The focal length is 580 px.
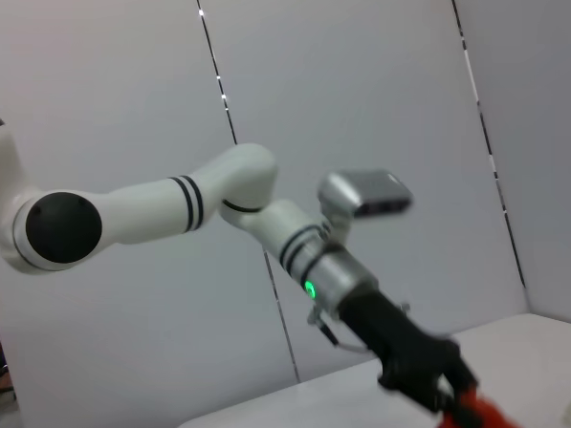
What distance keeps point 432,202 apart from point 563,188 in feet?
0.675

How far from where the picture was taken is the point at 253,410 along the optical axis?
84.8 centimetres

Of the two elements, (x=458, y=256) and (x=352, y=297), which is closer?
(x=352, y=297)

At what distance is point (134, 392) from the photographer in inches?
34.73

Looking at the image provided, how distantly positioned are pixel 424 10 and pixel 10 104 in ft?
2.141

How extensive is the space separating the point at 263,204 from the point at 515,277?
0.550 metres

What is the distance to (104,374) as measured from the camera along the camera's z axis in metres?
0.876

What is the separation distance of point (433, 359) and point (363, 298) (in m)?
0.083

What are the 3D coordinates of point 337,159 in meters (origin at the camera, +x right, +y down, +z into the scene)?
(0.083, -0.089, 0.931)

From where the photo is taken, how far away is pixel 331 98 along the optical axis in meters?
0.928

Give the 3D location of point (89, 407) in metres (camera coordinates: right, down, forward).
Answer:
(-0.292, 0.289, 0.870)

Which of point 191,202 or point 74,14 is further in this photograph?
point 74,14

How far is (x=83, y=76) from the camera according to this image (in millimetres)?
875

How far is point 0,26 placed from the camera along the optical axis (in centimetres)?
85.5

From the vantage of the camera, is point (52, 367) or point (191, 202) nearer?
point (191, 202)

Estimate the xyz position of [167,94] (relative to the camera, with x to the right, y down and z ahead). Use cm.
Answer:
(-18.2, -18.6, 89.7)

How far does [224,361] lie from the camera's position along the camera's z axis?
0.909 m

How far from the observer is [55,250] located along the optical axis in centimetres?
46.7

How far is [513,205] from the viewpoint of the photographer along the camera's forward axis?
36.62 inches

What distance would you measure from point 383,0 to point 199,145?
1.235ft

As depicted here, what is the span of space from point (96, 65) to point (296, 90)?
1.006ft
